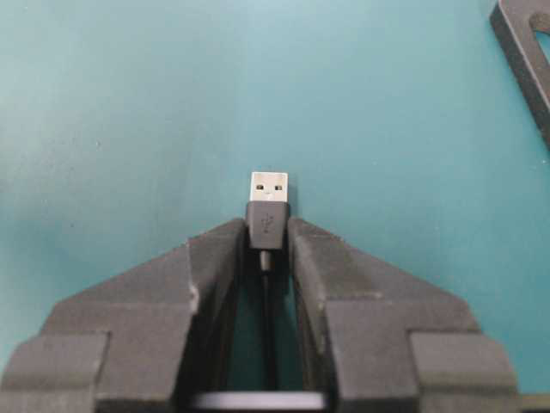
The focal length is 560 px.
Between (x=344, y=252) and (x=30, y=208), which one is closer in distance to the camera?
(x=344, y=252)

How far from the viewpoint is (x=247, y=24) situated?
202 mm

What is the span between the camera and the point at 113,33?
196 millimetres

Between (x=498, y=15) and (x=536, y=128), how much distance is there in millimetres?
47

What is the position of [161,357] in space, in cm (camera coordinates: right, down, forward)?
(-1.4, 1.8, 7.0)

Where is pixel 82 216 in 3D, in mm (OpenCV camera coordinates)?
(-54, 1, 159)

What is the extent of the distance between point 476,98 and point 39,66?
14.7 centimetres

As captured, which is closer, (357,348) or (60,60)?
(357,348)

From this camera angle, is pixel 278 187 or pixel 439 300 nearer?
pixel 439 300

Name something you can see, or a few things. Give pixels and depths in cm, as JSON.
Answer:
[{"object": "USB", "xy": [269, 209], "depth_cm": 16.6}, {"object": "teal worktop", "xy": [130, 103], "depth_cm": 18.0}]

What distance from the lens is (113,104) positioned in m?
0.180

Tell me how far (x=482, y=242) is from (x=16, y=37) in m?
0.168

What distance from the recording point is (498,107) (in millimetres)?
188

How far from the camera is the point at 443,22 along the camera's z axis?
0.682ft

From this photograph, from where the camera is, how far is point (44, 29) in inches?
7.69

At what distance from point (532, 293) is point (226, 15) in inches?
5.45

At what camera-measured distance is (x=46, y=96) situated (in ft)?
0.591

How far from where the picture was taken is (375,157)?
17.5cm
